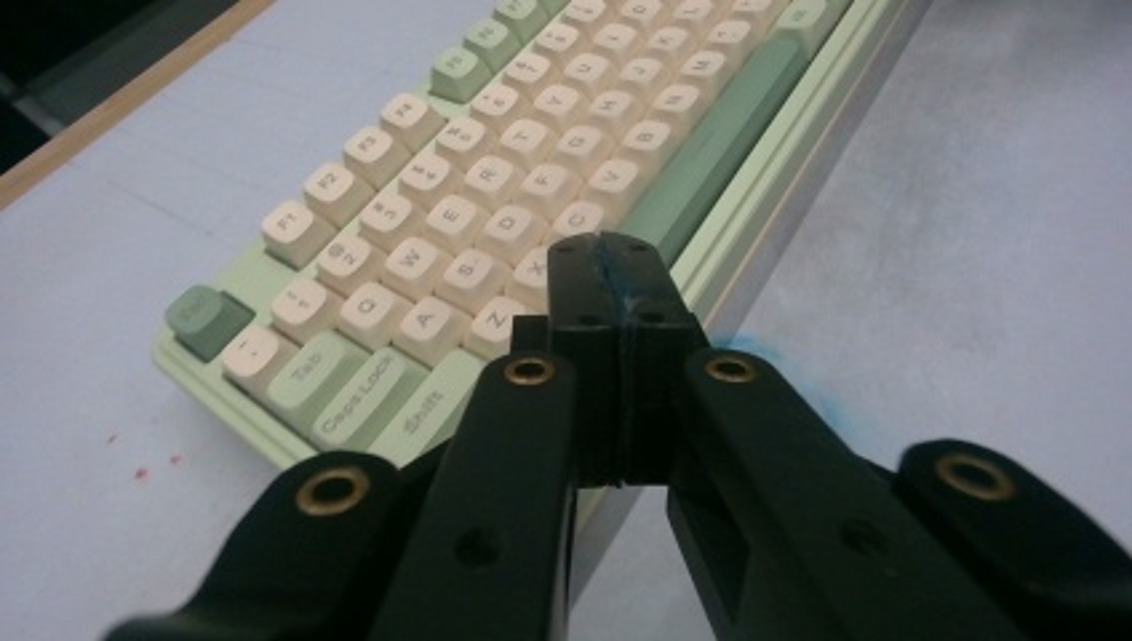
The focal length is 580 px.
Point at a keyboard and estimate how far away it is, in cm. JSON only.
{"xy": [626, 116], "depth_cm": 18.8}
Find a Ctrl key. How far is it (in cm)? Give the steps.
Pixel: (206, 313)
Opposite edges: (180, 343), (228, 296)
Apparent span = √((228 - 180)² + (343 - 296)²) = 67 px
True span ≈ 1.9 cm
Depth = focal length × true span / apparent span = 580 × 1.9 / 67 = 16.4 cm
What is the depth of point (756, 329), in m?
0.166
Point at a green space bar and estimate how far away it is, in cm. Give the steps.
Pixel: (671, 209)
Opposite edges: (694, 128), (740, 160)
Apparent span = √((740 - 694)² + (160 - 128)²) = 56 px
True span ≈ 1.7 cm
Depth = focal length × true span / apparent span = 580 × 1.7 / 56 = 17.6 cm
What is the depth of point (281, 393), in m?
0.151
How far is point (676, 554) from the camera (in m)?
0.138
